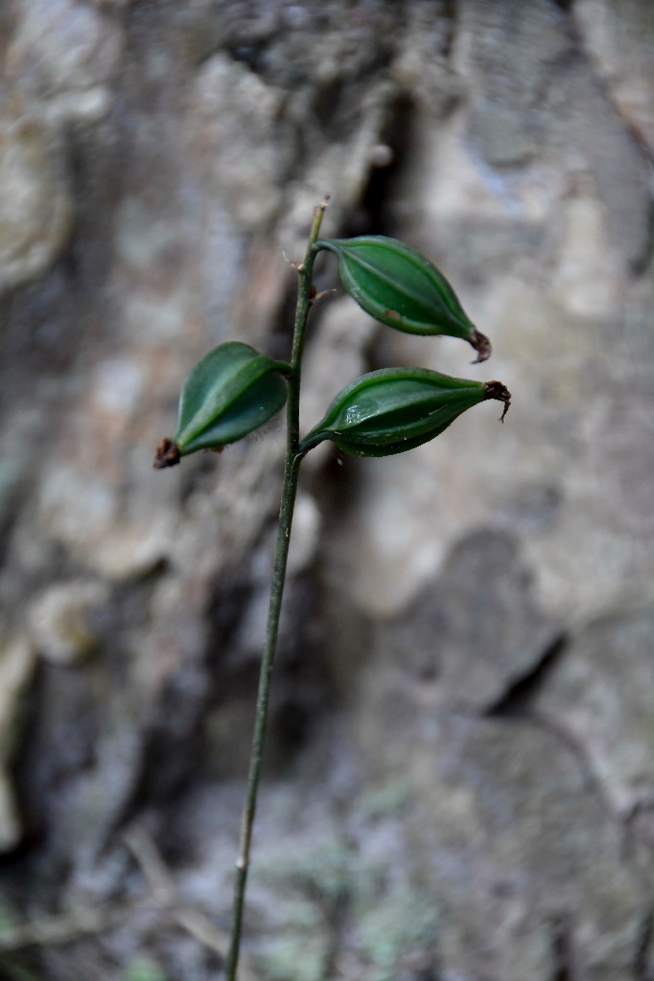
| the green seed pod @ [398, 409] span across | 1 centimeter |
